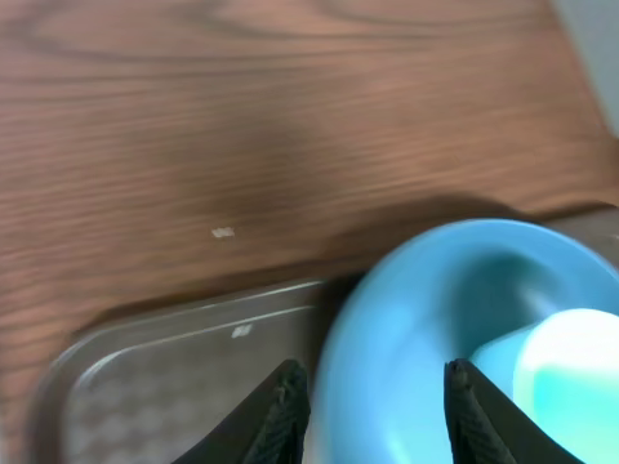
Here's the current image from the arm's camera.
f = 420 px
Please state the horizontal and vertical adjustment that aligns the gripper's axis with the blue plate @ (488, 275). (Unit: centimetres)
Right: 8 centimetres, then down: 7 centimetres.

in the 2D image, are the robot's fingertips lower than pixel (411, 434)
No.

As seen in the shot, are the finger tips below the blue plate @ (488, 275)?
Yes.

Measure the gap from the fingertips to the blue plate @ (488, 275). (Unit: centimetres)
Roughly 19 centimetres.

